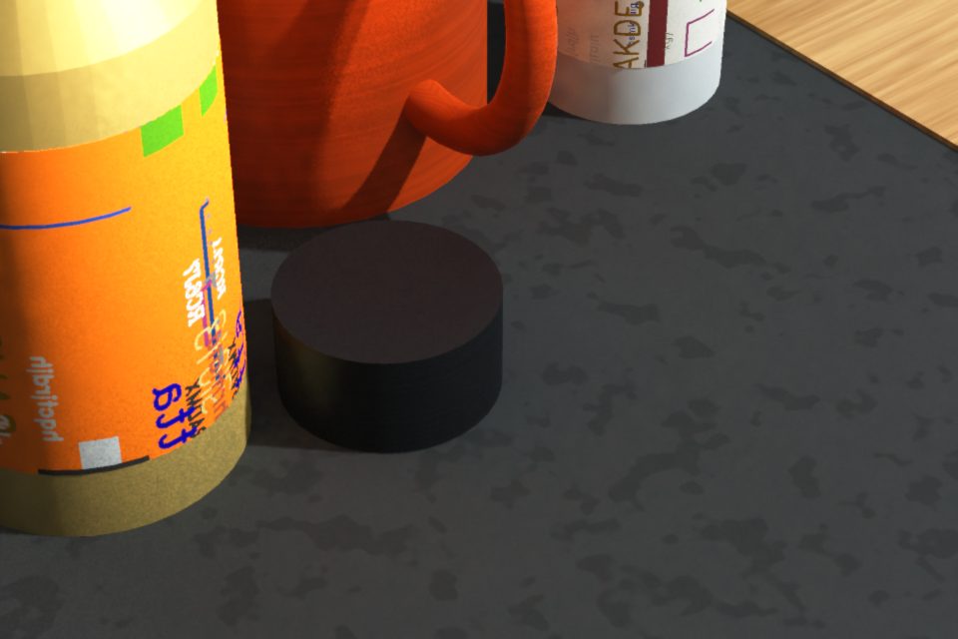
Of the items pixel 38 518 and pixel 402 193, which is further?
pixel 402 193

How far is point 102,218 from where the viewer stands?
0.36 metres

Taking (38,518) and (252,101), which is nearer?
(38,518)

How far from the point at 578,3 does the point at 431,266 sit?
0.296 feet

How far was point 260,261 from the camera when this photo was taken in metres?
0.46

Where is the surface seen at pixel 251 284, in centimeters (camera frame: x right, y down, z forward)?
(-4.6, -0.7, 45.6)

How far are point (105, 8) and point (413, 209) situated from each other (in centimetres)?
14.4

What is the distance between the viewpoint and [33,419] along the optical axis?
1.251ft

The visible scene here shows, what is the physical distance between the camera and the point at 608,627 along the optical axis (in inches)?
15.02

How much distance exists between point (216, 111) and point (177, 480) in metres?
0.07

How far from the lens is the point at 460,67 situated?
1.544 ft

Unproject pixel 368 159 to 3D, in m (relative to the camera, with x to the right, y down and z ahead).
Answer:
(-0.023, -0.033, 0.464)

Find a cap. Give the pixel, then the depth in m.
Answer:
[388, 335], 0.408 m

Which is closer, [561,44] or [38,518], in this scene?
[38,518]

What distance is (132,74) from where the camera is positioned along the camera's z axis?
1.134 feet

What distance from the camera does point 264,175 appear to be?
46.2 cm

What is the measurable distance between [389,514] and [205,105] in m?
0.09

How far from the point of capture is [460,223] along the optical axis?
47.2 cm
